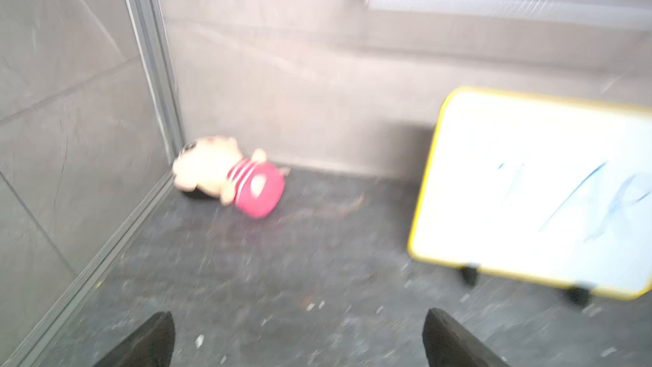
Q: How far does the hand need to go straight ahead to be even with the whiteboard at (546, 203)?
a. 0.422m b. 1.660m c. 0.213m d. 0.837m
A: c
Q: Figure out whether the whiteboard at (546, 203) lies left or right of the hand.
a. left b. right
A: b
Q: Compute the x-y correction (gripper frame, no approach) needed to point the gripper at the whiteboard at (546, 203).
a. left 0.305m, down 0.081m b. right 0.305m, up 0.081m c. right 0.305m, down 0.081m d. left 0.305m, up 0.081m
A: c
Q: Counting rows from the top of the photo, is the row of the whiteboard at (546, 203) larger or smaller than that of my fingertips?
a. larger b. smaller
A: b
